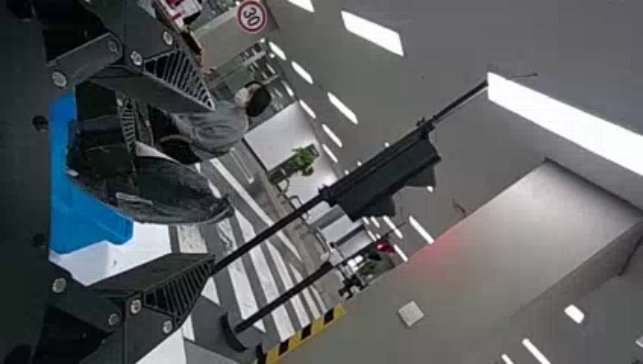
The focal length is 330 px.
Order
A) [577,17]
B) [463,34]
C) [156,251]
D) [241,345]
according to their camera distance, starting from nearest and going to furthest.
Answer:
[156,251] → [577,17] → [241,345] → [463,34]

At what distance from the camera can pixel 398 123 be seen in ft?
16.123

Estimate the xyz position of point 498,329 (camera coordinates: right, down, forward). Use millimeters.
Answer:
(1020, 889, 1943)

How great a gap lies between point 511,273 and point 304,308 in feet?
10.983

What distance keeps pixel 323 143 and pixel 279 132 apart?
1.110m

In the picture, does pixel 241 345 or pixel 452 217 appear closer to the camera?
pixel 241 345

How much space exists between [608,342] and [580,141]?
2.442m

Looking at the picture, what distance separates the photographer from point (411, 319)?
83.04 inches

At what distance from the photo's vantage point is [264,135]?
8036 mm

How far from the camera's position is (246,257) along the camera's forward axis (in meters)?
3.916

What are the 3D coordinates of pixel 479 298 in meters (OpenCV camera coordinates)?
(0.956, 0.733, 2.041)

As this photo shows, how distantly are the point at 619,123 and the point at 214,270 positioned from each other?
7.850 ft

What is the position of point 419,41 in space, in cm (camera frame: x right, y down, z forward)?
(91.7, -137.5, 324.3)

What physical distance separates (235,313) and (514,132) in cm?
273.0

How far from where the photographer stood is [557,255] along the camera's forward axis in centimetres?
202.5

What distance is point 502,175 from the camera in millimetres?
3178

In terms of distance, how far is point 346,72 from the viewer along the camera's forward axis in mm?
5531

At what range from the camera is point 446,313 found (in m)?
2.057

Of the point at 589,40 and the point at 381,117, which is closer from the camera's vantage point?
the point at 589,40

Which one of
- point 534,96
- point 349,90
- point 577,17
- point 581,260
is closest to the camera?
point 577,17

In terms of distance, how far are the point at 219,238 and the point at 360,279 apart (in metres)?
5.670

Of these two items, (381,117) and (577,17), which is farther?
(381,117)

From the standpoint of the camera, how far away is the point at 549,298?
206.3 cm
